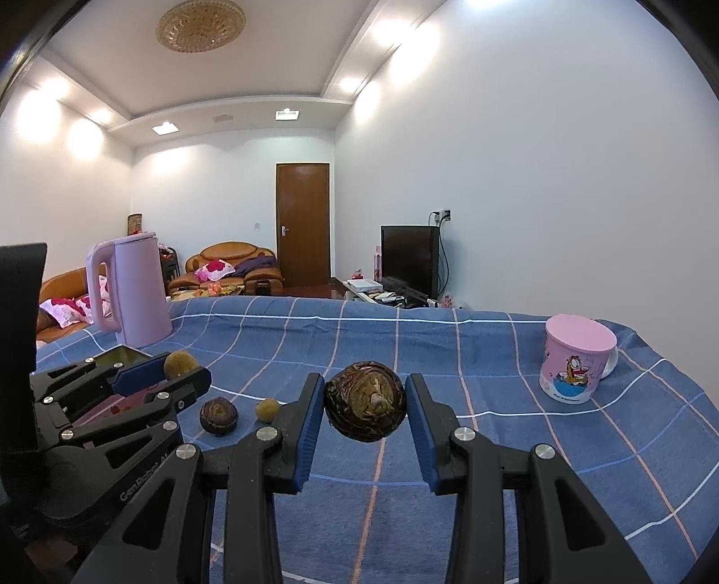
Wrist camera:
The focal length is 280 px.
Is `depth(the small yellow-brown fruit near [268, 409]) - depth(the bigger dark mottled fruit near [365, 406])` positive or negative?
positive

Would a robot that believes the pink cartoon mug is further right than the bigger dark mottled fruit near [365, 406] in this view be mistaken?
no

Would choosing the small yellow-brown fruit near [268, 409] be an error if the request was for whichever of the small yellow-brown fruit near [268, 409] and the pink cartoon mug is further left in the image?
no

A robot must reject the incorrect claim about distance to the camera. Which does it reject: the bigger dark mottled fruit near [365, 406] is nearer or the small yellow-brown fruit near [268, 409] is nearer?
the small yellow-brown fruit is nearer

